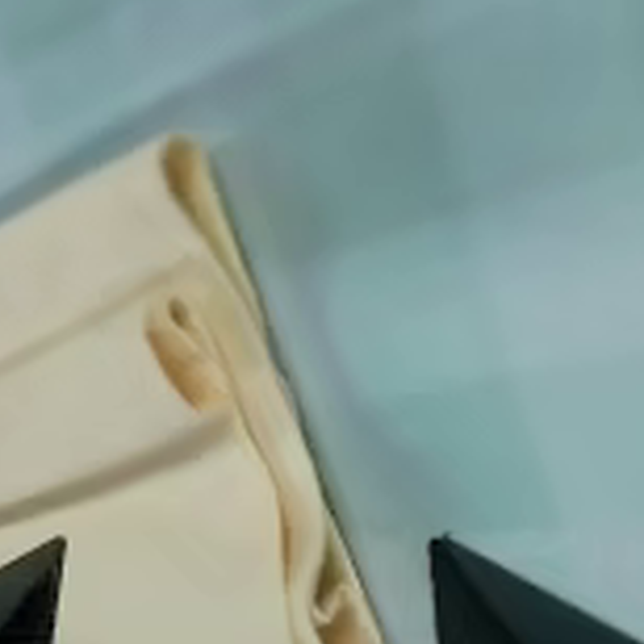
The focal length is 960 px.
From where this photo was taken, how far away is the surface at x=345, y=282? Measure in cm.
Close to 23.8 cm.
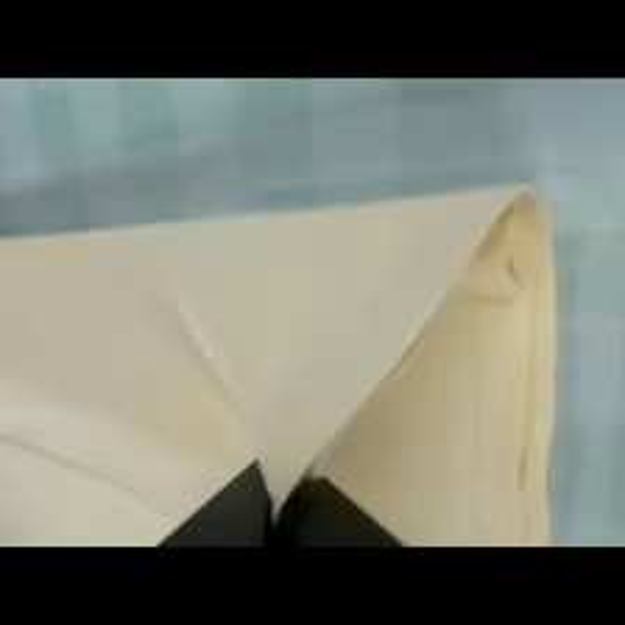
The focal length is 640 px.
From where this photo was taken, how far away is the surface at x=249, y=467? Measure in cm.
Close to 18.1 cm.
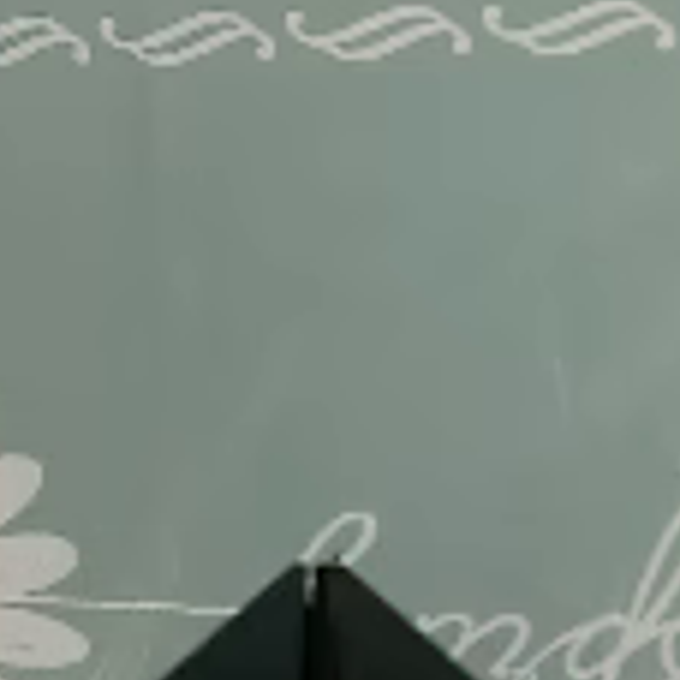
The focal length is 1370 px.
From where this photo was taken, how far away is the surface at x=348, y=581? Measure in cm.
Close to 18.8 cm.
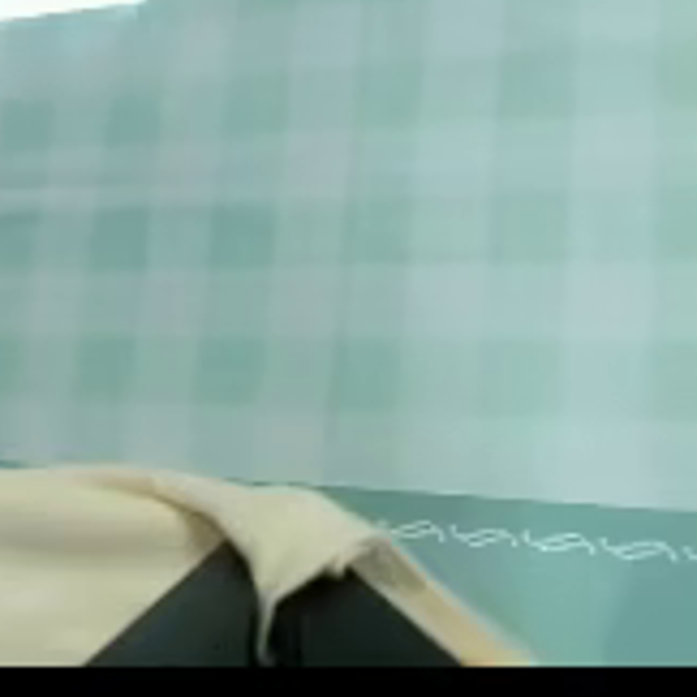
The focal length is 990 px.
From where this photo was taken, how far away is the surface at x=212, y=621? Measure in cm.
Close to 14.3 cm.
